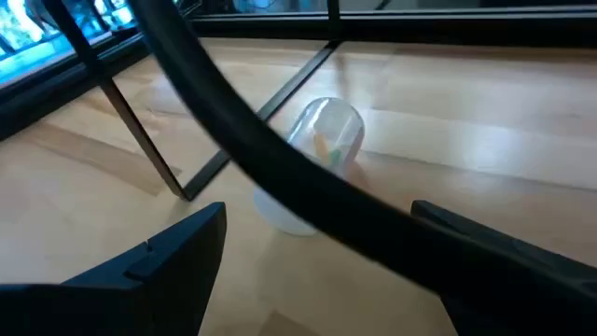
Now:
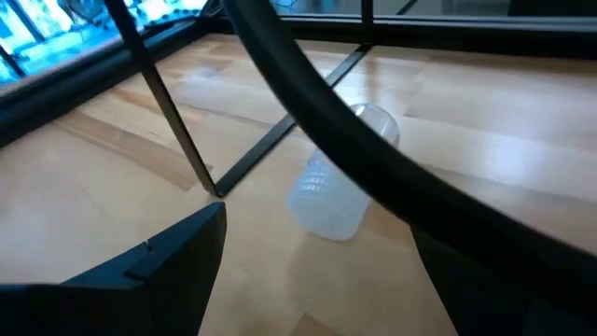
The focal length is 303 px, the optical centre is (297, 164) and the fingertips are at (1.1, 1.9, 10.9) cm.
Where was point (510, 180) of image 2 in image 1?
[482, 167]
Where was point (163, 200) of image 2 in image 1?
[133, 207]
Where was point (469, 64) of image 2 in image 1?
[437, 56]
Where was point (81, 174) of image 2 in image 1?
[47, 185]
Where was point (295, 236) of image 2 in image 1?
[264, 234]
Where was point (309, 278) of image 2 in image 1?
[278, 276]
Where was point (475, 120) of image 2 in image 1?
[443, 110]
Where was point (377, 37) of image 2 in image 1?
[346, 33]
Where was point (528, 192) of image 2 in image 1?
[502, 178]
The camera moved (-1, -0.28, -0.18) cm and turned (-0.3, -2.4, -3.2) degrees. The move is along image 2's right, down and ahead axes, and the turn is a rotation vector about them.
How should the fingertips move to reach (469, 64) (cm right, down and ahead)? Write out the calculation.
Same point in image 1: (437, 56)
Lens distortion: small, but the point shifts too little to triangulate reliably
Depth ≈ 22.3 cm
Right of the camera ≈ 12.9 cm
Down from the camera ≈ -7.4 cm
Offset = (right, down, depth) - fingertips = (12.9, -7.4, 22.3) - (1.1, 1.9, 10.9) = (11.8, -9.3, 11.4) cm
Between the fingers? no
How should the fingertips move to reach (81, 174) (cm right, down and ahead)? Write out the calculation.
Same point in image 1: (47, 185)
Lens distortion: small, but the point shifts too little to triangulate reliably
Depth ≈ 21.2 cm
Right of the camera ≈ -15.3 cm
Down from the camera ≈ 0.7 cm
Offset = (right, down, depth) - fingertips = (-15.3, 0.7, 21.2) - (1.1, 1.9, 10.9) = (-16.4, -1.2, 10.3) cm
Between the fingers? no
